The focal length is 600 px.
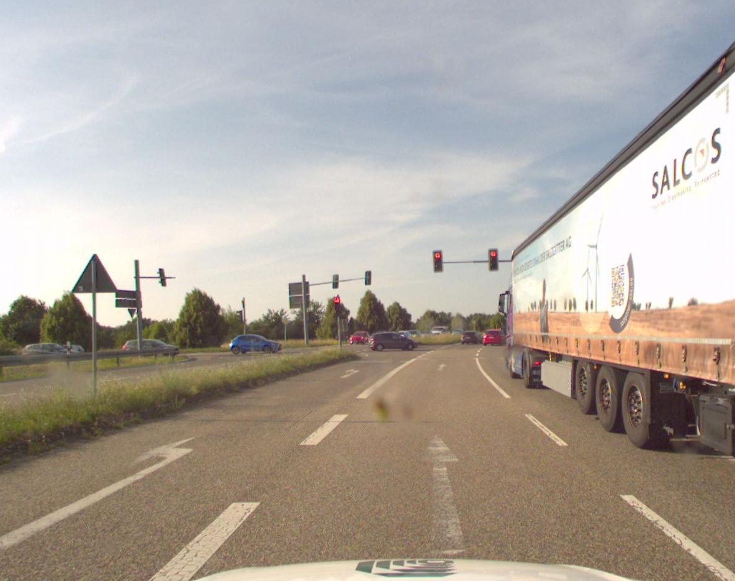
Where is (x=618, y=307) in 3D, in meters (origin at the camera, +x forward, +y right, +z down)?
(8.05, 3.47, 0.24)

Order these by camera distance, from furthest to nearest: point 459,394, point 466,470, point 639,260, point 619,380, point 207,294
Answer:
1. point 207,294
2. point 459,394
3. point 619,380
4. point 639,260
5. point 466,470

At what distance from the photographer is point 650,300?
689 centimetres

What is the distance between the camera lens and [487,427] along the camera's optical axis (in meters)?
9.37

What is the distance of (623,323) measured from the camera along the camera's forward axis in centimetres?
792

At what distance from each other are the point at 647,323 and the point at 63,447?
7.86 meters

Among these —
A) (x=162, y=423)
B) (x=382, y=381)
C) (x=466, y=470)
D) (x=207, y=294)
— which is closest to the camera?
(x=466, y=470)

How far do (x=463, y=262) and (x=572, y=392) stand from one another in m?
29.3

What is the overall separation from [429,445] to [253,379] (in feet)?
37.1

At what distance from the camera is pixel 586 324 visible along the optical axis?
9.75 metres

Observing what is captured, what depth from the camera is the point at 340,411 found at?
11615 millimetres

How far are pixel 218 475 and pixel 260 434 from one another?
2.84m

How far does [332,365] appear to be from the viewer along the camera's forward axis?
28513mm

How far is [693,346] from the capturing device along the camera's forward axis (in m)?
5.73

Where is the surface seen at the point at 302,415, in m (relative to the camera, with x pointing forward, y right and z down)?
(11.21, -1.21, 2.34)

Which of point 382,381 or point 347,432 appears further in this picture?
point 382,381

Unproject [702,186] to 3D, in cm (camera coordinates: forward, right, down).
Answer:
(571, 325, -98)

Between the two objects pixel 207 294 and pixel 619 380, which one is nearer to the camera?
pixel 619 380

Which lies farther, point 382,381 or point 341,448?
point 382,381

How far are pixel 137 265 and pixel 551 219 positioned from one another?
130 feet

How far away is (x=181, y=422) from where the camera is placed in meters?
10.6

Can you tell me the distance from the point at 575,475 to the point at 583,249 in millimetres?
4977

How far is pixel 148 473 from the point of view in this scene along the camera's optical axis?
6.63m
